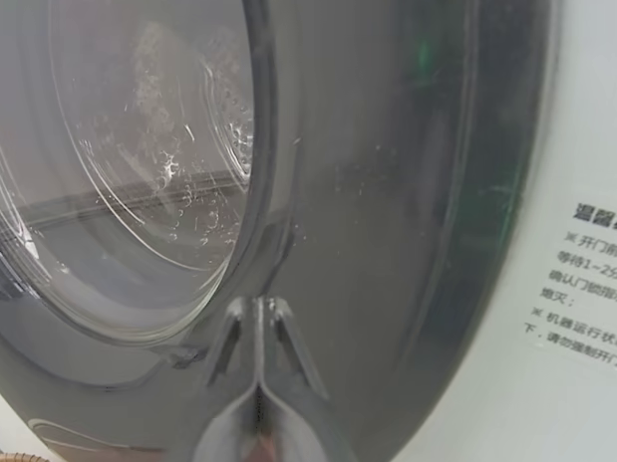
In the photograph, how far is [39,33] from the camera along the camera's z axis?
0.321 m

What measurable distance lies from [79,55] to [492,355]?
11.69 inches

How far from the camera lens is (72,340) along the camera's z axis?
0.282m

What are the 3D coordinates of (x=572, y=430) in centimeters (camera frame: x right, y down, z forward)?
(8.8, 6.7, 16.7)

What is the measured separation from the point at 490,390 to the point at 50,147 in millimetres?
320

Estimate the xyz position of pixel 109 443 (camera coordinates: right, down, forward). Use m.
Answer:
(-0.111, 0.119, 0.250)

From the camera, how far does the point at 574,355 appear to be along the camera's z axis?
0.161 metres

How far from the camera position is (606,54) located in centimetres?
14.1

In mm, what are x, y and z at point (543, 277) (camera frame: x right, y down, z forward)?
(72, 15, 161)

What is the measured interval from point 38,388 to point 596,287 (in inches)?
12.08

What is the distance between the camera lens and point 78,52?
1.029ft

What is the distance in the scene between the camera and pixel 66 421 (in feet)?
0.894

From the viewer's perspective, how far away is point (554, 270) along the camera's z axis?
0.159m

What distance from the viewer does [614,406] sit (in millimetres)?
159

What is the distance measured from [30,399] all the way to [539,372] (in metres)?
0.299

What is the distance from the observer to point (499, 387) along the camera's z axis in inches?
6.93

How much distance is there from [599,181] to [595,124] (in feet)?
0.050
